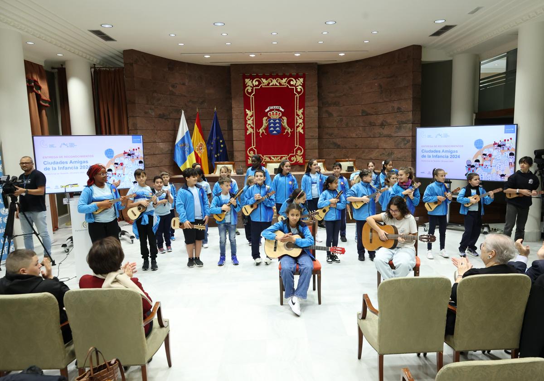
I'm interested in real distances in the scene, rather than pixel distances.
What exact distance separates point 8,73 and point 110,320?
5.86 metres

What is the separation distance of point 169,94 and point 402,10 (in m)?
5.85

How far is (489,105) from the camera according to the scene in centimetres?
901

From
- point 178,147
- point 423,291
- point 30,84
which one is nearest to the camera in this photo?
point 423,291

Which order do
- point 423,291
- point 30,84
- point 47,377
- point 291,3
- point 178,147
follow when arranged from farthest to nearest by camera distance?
point 178,147, point 30,84, point 291,3, point 423,291, point 47,377

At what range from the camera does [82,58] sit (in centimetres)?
847

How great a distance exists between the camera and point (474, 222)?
5.68 metres

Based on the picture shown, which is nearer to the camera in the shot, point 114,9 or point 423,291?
point 423,291

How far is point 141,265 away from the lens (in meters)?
5.73

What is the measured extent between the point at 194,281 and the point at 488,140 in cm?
595

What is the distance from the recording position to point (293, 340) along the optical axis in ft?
11.3

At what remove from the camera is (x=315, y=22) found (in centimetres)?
676

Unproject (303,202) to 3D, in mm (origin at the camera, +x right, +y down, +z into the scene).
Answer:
(456, 168, 5285)

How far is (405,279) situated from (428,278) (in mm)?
147

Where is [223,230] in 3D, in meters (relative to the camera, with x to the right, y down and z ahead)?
(-0.74, 0.61, 5.68)

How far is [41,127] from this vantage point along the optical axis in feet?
26.6

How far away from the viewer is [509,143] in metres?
6.80

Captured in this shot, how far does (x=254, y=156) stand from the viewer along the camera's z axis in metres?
6.34

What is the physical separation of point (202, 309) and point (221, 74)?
7874 mm

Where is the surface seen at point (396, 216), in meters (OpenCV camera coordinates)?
(1.43, 0.30, 4.25)

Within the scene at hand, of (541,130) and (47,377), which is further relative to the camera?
(541,130)

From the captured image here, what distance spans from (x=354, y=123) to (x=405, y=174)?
505 cm

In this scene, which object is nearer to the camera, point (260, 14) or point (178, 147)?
point (260, 14)
